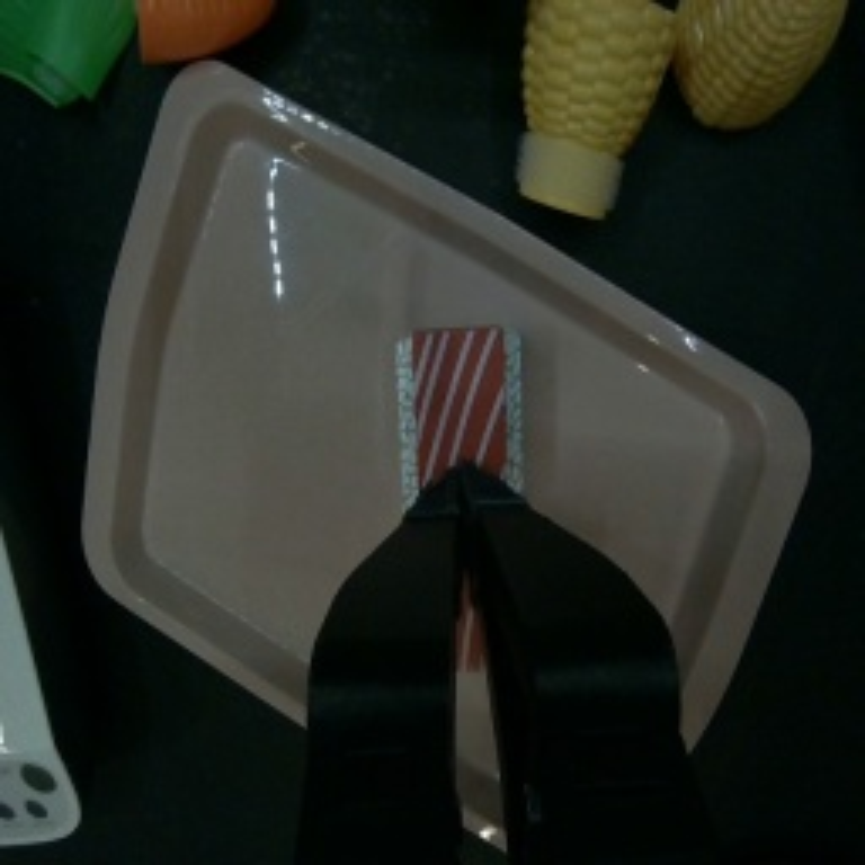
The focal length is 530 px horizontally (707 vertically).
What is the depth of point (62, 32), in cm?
16.4
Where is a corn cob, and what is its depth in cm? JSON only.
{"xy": [592, 69], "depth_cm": 12.3}
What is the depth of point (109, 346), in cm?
17.8
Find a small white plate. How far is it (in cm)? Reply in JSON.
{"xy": [275, 261], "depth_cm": 17.3}
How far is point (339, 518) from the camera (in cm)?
18.4
